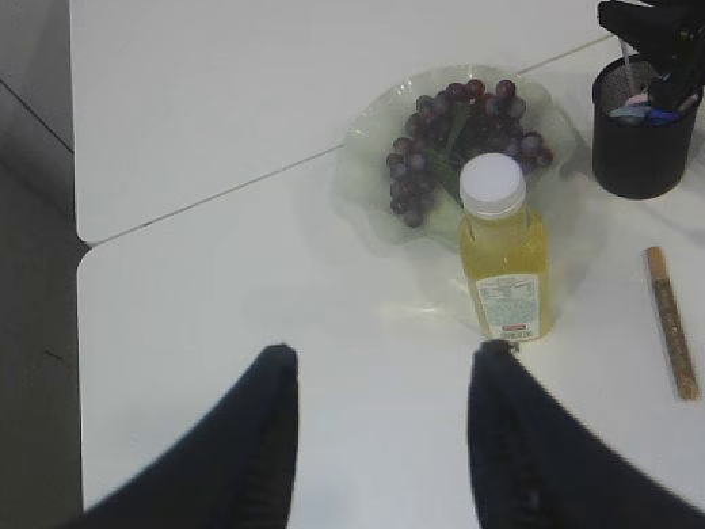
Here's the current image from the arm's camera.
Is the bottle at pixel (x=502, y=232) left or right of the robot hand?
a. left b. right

b

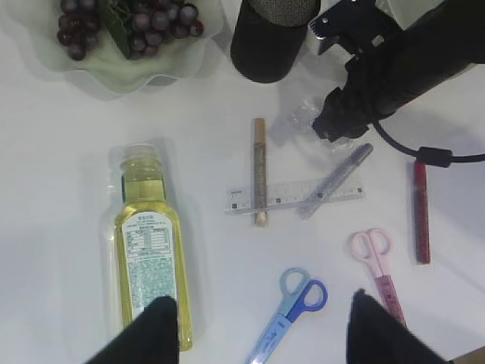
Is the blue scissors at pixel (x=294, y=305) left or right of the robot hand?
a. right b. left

a

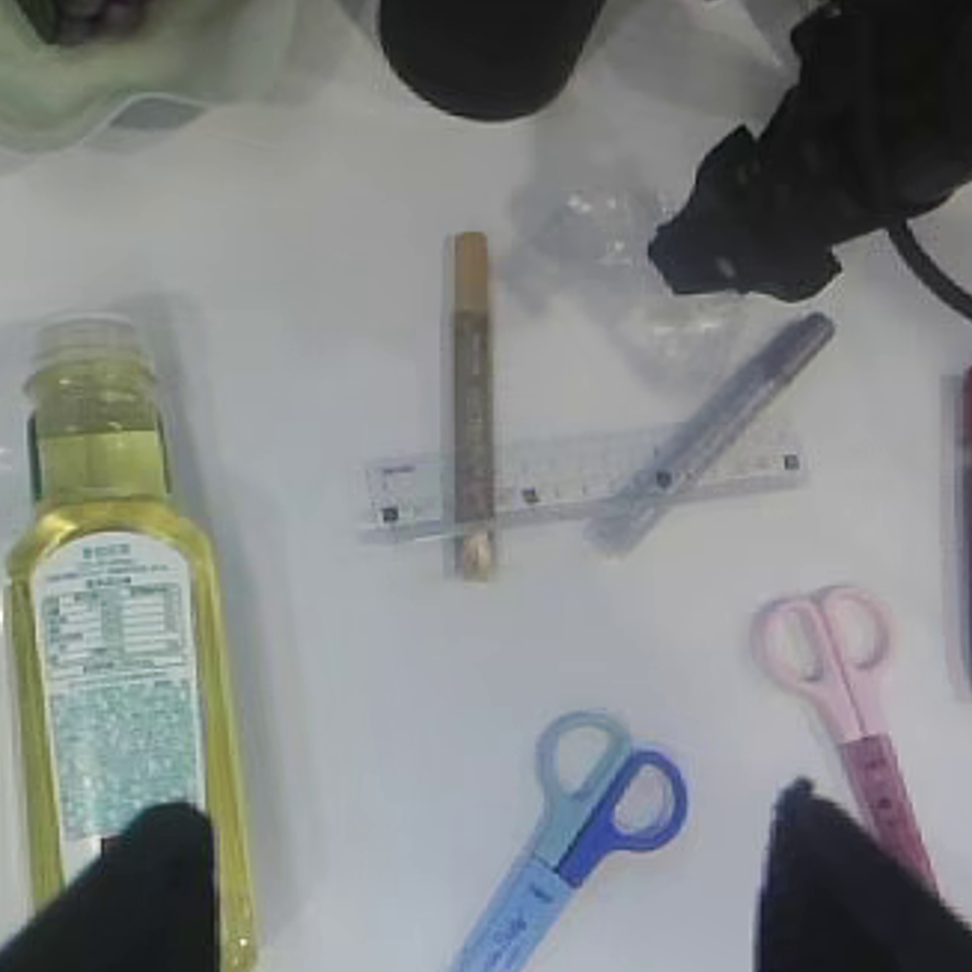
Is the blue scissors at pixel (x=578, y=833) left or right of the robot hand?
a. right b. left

a

